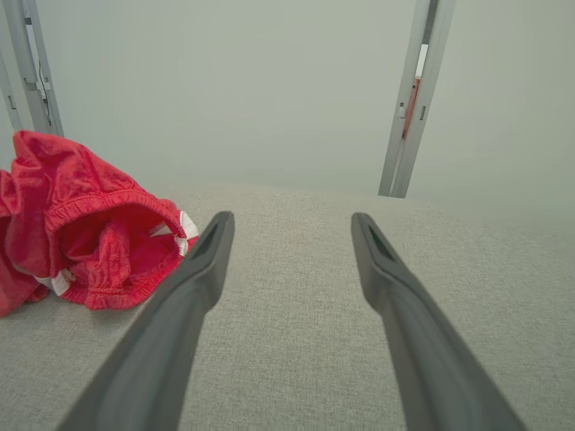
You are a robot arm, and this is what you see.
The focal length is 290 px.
[INFO] camera-to-spot at pixel [478, 156] distance: 77.1 centimetres
[INFO] the spot at pixel [90, 51] observed depth: 77.1 centimetres
[INFO] the spot at pixel [29, 193] or the spot at pixel [354, 35] farther away: the spot at pixel [354, 35]
[INFO] the spot at pixel [101, 206] depth: 25.5 centimetres
[INFO] range offset the spot at pixel [114, 109] behind the spot at pixel [350, 357]: 59.6 centimetres
